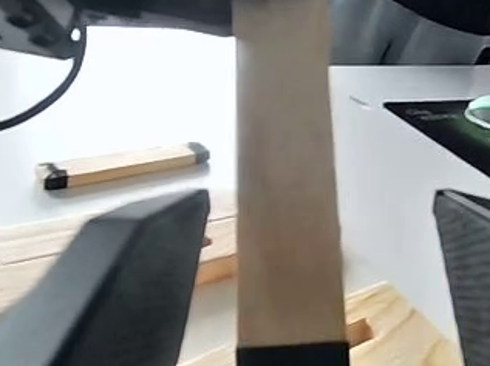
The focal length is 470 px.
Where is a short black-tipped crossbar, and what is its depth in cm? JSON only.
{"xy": [122, 167], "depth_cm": 36.9}
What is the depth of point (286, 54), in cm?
11.8
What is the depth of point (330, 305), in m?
0.10
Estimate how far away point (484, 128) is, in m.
0.66
